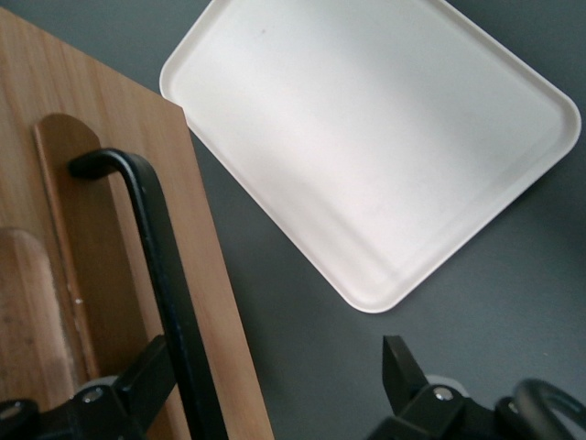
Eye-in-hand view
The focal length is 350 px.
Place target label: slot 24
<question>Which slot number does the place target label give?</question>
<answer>The label gives slot 24.</answer>
<question>camera to the handle at (160, 247) longer than camera to the spot at (225, 80)? (Y/N)</question>
<answer>N</answer>
<question>Give me the depth of the tray at (366, 137). (in cm) Leave out the unit.</question>
<answer>36.7</answer>
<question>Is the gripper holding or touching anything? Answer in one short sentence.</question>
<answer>The gripper does not appear to be holding anything, though one finger is close to or overlapping the lower end of a bar in view.</answer>
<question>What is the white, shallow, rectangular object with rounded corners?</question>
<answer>A white tray</answer>
<question>What is the range offset of the spot at (318, 80) behind the spot at (169, 135)? (in cm) Leave out the unit.</question>
<answer>16.0</answer>
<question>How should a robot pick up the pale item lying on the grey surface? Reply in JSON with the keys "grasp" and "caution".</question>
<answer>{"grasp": "pinch the raised rim at one edge", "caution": "keep it level and lift it slowly"}</answer>
